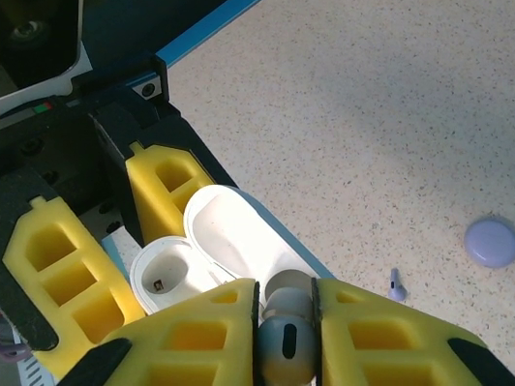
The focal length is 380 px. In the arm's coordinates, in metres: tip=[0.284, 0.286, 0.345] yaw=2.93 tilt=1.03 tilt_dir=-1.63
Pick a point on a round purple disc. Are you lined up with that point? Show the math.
Round purple disc: pixel (491, 241)
Spot straight below the gripper: (286, 298)
Error right in the image ≈ 0.129 m
Error up in the image ≈ 0.106 m
Image right, in the arm's axes = (cos(yaw), sin(yaw)) = (cos(2.93), sin(2.93)) = (-0.978, 0.210)
Image up, in the arm's axes = (-sin(yaw), cos(yaw)) = (-0.210, -0.978)
Move = error right · image right + error up · image up = 0.129 · (-0.978, 0.210) + 0.106 · (-0.210, -0.978) = (-0.148, -0.077) m
Goal = tip + move = (0.284, 0.286) + (-0.148, -0.077) = (0.136, 0.209) m
Length of the move = √((-0.148)² + (-0.077)²) = 0.167 m
Lined up (within 0.02 m)? 0.167 ≥ 0.02, so no
